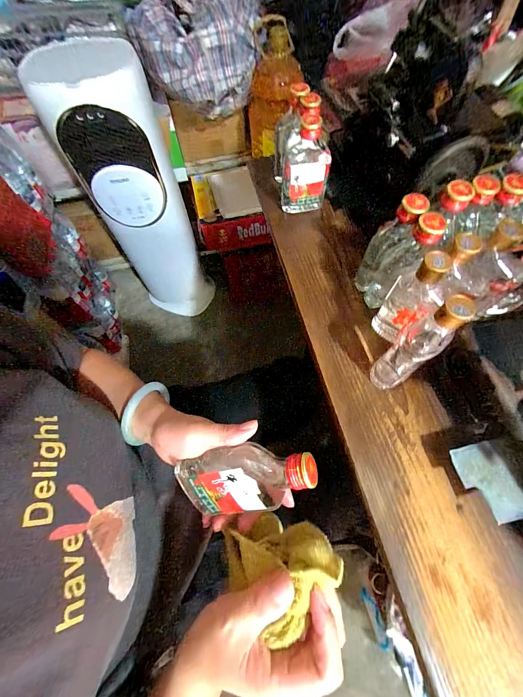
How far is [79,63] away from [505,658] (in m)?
1.204

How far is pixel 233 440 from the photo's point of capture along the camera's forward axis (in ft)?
0.841

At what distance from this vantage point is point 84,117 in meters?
0.609

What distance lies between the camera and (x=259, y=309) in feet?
4.165

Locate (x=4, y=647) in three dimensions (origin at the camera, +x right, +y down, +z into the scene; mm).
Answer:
(-157, 183, 177)

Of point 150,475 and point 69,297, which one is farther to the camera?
point 69,297

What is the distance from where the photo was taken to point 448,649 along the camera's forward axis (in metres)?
0.256

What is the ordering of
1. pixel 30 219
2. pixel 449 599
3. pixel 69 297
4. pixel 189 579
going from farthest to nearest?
pixel 69 297 > pixel 30 219 > pixel 189 579 > pixel 449 599

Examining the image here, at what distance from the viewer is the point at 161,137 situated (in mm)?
884

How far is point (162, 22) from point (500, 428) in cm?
105.5

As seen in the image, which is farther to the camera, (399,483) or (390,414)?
(390,414)

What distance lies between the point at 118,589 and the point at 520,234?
479 millimetres

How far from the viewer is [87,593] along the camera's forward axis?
219 mm

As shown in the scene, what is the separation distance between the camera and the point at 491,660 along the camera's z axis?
251 mm

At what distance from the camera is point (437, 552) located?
284mm

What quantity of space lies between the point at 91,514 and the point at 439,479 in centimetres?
34.2

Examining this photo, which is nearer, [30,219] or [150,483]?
[150,483]

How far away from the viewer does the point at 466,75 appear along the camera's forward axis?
0.302 m

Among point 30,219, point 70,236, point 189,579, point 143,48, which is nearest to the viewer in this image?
point 189,579

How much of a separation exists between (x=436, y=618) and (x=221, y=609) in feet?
0.662

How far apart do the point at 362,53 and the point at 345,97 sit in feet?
1.809

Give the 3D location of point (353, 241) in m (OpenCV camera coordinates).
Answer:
(0.140, -0.163, 0.444)

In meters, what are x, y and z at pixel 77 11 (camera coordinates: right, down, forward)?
(-0.430, -0.790, 0.681)
